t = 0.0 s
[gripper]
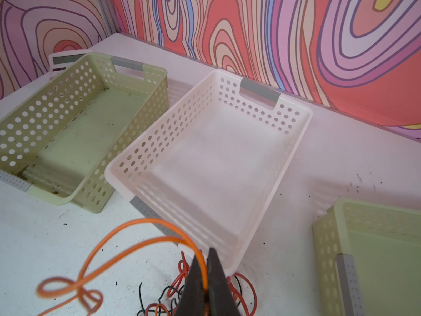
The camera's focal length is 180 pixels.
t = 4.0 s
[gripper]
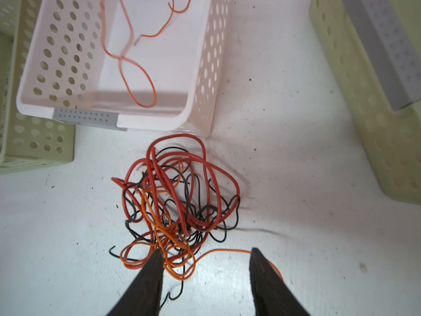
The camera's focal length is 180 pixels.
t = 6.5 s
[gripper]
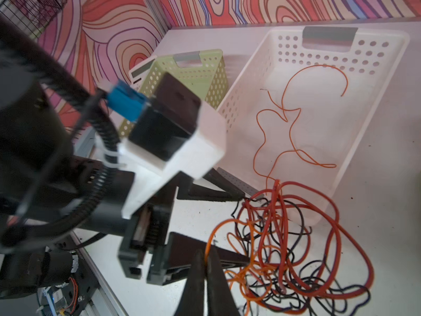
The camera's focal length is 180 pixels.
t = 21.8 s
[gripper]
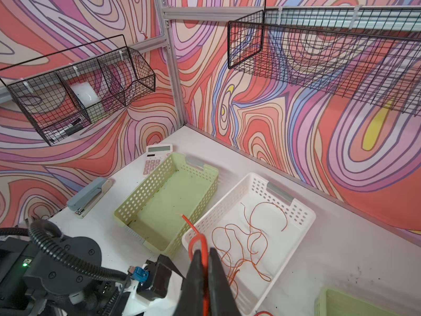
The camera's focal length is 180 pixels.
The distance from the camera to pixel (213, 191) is 59.7 centimeters.
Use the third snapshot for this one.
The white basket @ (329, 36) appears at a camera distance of 30.7 centimeters.
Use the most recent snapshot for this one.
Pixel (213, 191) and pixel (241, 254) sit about 19.7 centimeters from each other.
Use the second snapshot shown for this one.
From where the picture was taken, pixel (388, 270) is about 15.1 centimeters away.
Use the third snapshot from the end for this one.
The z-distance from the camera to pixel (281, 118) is 18.9 centimeters.
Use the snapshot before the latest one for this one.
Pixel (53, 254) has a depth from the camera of 37.0 centimeters.
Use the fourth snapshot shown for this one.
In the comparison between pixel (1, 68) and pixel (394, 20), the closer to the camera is pixel (394, 20).
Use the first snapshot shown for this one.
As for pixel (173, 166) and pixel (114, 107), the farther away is pixel (114, 107).
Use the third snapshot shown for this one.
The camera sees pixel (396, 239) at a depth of 24.0 centimeters.
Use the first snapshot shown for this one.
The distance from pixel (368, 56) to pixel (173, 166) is 45.0 centimeters.
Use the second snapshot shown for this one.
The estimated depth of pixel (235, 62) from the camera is 21.0 centimeters.
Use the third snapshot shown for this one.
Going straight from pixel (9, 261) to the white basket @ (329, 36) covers 65.4 centimeters.
